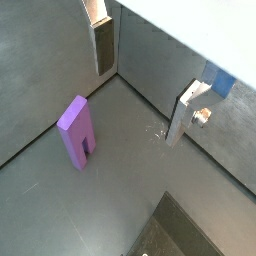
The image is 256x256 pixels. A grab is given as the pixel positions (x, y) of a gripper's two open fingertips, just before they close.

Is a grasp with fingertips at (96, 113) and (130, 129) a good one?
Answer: No

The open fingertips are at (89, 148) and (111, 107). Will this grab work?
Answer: No

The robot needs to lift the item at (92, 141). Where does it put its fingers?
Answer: [[61, 148], [89, 109]]

